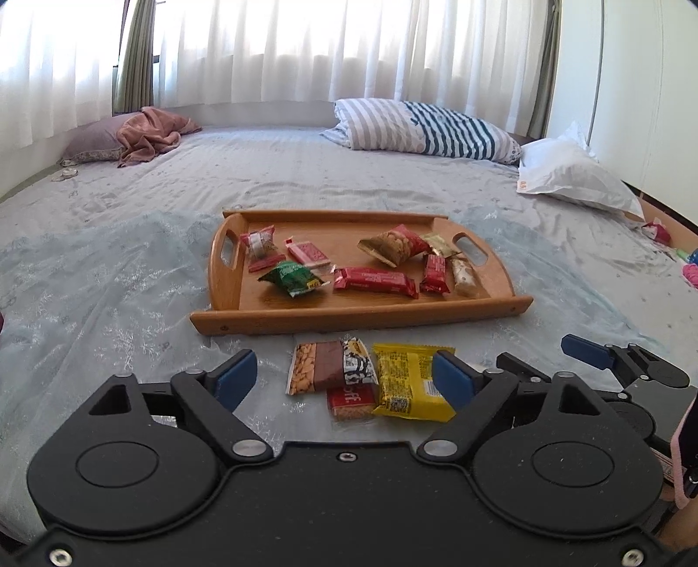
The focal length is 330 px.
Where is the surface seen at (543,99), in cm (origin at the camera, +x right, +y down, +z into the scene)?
(118.6, -106.4, 151.0)

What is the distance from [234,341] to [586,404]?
270 mm

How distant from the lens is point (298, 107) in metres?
1.532

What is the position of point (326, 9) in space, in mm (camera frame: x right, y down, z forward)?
(-113, -1354, 1253)

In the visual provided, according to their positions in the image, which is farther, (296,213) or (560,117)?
(560,117)

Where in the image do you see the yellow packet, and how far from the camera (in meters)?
[408,382], 0.243 meters

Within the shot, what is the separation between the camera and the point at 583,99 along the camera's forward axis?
45.60 inches

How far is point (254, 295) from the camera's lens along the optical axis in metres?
0.337

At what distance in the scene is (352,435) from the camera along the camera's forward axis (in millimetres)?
212

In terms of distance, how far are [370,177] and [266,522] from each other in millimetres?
833

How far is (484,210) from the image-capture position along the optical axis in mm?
580

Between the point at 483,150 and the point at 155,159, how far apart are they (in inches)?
51.92

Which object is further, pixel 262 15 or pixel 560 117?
pixel 560 117

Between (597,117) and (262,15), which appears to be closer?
(597,117)

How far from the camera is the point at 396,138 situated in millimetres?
1195

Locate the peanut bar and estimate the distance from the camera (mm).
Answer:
(330, 367), 247 mm

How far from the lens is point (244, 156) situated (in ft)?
3.028

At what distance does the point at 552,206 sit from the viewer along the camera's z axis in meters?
0.862

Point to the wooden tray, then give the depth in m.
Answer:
(362, 321), 0.309 m

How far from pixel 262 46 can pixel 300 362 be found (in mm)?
1673
